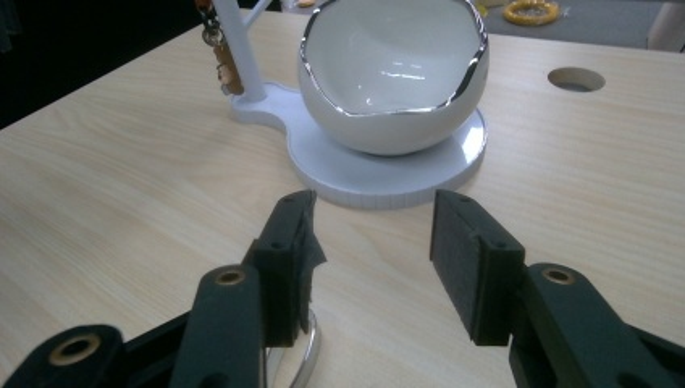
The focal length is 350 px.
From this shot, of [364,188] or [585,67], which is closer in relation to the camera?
[364,188]

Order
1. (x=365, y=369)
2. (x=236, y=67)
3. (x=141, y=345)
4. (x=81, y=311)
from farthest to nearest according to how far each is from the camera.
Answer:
(x=236, y=67)
(x=81, y=311)
(x=365, y=369)
(x=141, y=345)

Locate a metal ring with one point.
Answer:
[299, 356]

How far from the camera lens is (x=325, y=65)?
10.57 inches

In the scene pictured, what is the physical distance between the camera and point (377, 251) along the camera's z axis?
0.23m

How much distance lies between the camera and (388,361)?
0.18 metres

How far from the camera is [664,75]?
333 millimetres

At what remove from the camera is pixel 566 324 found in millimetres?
55

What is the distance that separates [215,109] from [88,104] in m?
0.17

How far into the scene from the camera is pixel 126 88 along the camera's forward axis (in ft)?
1.44

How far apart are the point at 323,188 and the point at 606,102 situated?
269mm

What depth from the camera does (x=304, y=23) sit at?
0.52 m

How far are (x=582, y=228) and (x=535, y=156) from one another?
75 millimetres

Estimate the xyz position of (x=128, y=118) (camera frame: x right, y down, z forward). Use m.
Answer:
(-0.236, -0.085, 0.387)

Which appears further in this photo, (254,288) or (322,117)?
(322,117)

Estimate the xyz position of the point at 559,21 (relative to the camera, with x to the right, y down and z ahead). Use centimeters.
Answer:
(114.8, -91.1, 182.6)

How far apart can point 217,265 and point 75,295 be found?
9.8 centimetres

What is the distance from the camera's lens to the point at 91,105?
417mm
